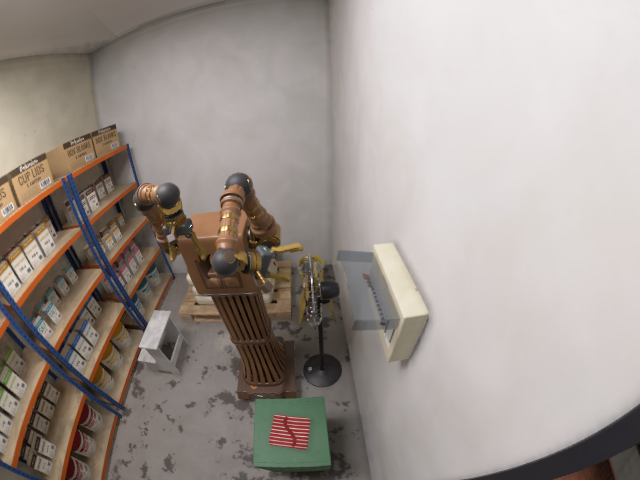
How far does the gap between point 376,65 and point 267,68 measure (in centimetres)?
149.7

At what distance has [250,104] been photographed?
1.955m

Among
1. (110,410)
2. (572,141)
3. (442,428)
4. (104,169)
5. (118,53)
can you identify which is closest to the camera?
(572,141)

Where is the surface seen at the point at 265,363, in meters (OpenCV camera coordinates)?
(-0.373, 0.846, 1.525)

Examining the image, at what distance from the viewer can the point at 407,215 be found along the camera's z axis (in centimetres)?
69.2

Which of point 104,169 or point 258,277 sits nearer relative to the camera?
point 258,277

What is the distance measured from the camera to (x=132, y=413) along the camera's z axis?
134.2 cm

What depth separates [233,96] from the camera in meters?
1.891

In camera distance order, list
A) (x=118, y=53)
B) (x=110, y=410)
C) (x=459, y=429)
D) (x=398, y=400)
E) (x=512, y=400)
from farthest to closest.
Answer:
(x=118, y=53) → (x=110, y=410) → (x=398, y=400) → (x=459, y=429) → (x=512, y=400)

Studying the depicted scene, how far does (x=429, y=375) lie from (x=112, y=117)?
3.238 m

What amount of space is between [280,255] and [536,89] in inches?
112.56

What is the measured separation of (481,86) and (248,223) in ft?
3.139

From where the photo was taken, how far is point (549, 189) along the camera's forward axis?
20.7 cm

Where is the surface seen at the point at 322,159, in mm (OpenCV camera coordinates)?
(24, -782, 2320)

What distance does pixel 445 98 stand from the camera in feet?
1.323

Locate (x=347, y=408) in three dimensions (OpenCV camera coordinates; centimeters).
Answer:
(21.1, 129.5, 159.1)

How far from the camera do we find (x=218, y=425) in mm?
1428

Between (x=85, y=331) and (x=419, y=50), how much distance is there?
2.607 metres

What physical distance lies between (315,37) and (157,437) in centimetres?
361.3

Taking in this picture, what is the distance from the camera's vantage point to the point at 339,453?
1285 millimetres

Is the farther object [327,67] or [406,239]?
[327,67]

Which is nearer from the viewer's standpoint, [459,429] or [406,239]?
[459,429]

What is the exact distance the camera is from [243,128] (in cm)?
207.4
